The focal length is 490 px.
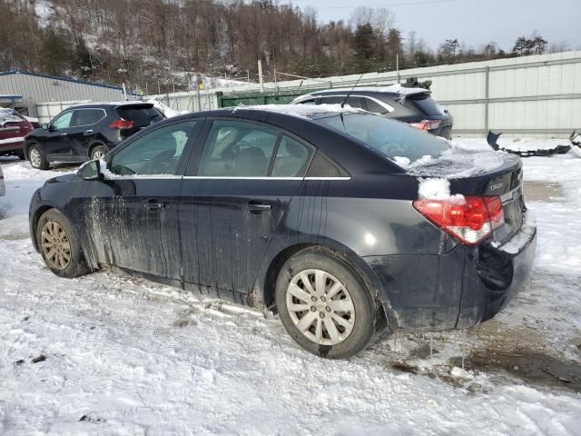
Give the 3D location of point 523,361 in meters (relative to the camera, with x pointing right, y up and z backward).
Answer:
(1.43, -0.88, -3.03)

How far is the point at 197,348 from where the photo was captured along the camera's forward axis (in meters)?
3.32

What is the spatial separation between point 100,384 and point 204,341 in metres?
0.75

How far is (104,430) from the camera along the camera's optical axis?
2482 millimetres

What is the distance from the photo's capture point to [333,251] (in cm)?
296

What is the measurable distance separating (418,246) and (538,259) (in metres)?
2.57

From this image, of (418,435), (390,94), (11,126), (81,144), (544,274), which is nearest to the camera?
(418,435)

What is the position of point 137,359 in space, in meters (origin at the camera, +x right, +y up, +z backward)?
(-0.99, -0.91, -3.18)

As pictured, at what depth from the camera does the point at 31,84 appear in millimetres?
37875

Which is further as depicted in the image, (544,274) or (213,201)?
(544,274)

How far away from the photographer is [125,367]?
308cm

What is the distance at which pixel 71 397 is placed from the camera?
277cm

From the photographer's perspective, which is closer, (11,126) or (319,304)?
(319,304)

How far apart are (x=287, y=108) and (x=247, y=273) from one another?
1.23 metres

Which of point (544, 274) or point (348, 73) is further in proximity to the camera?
point (348, 73)

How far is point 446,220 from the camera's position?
2645mm

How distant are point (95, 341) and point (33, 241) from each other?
2080 millimetres

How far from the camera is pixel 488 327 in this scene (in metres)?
3.48

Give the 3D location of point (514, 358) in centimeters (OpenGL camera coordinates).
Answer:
(139, -87, -306)

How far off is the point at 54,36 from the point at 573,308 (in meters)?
86.6

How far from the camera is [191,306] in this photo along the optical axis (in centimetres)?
404

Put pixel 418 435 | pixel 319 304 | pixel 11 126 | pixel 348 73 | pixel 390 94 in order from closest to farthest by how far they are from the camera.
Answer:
1. pixel 418 435
2. pixel 319 304
3. pixel 390 94
4. pixel 11 126
5. pixel 348 73

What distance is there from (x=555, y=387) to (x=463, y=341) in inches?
25.6
